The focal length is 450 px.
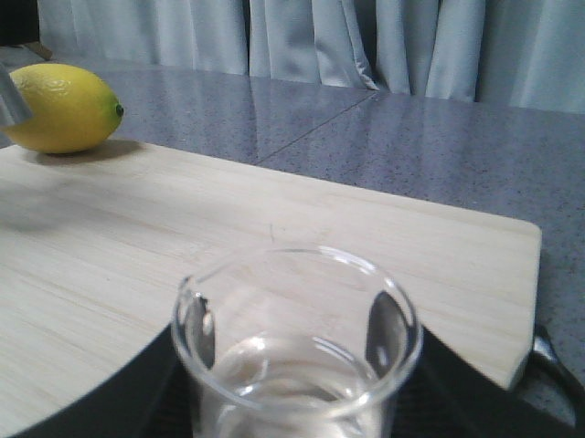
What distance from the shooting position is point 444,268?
0.20 metres

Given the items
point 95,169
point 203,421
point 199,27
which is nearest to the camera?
point 203,421

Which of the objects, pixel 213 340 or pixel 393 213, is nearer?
pixel 213 340

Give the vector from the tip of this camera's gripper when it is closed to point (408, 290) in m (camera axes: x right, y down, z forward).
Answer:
(0.047, 0.003, 0.073)

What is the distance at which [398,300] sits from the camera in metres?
0.11

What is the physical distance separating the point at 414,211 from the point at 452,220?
2.1cm

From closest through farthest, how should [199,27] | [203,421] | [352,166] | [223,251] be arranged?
1. [203,421]
2. [223,251]
3. [352,166]
4. [199,27]

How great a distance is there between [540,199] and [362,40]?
1.121 feet

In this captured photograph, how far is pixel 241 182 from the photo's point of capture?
11.44 inches

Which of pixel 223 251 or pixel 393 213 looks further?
pixel 393 213

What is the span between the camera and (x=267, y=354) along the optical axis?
0.12 metres

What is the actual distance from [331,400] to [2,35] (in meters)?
0.20

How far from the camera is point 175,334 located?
9.3 cm

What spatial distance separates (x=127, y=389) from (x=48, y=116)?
27.9cm

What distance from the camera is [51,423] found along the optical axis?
2.55 inches

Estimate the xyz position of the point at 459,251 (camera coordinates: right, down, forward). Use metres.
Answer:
(0.079, 0.020, 0.217)

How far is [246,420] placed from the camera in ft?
0.24

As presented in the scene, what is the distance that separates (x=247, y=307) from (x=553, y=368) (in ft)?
0.40

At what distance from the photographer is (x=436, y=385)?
0.07 metres

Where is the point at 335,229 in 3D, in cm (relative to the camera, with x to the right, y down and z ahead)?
(2.1, 1.1, 23.7)

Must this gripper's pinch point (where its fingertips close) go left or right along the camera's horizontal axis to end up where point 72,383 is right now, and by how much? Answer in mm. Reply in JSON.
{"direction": "left", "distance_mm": 74}

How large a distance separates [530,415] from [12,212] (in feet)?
0.90

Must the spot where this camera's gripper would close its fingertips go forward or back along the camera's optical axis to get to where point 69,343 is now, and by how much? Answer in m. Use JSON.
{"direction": "forward", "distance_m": 0.047}

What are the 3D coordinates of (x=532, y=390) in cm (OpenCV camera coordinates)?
(8.6, 6.6, 16.5)

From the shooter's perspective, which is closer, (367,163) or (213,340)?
(213,340)

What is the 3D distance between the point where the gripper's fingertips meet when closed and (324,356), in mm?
10

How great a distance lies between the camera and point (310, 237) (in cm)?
22.9
